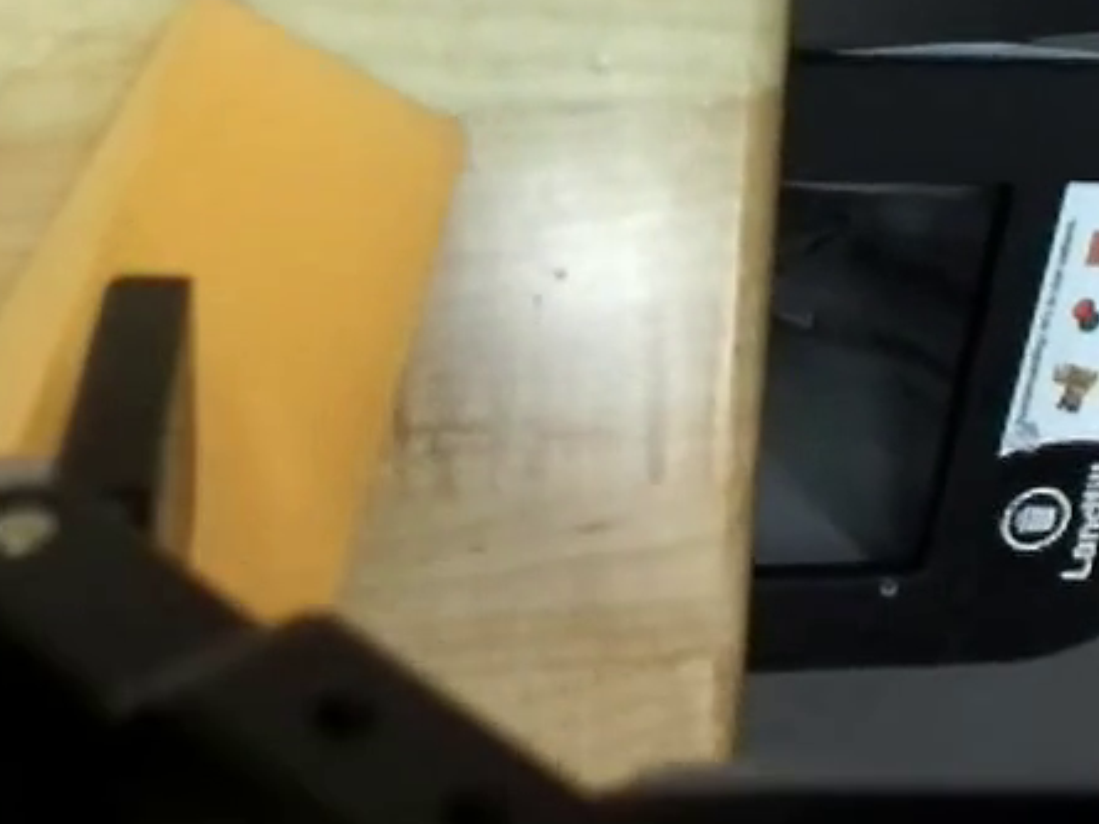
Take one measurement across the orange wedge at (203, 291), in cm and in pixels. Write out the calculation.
True span ≈ 4.2 cm
Edge pixels: (47, 226), (404, 375)
Span in pixels = √((404 − 47)² + (375 − 226)²) = 387 px
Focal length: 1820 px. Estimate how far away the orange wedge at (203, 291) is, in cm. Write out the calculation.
Distance from the camera = focal length × true span / span in pixels = 1820 × 4.2 / 387 = 19.8 cm
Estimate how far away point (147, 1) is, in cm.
21.2
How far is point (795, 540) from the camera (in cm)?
86.0
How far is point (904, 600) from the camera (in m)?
0.846
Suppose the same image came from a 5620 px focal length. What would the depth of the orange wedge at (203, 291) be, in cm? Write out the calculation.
Distance from the camera = focal length × true span / span in pixels = 5620 × 4.2 / 387 = 61.0 cm
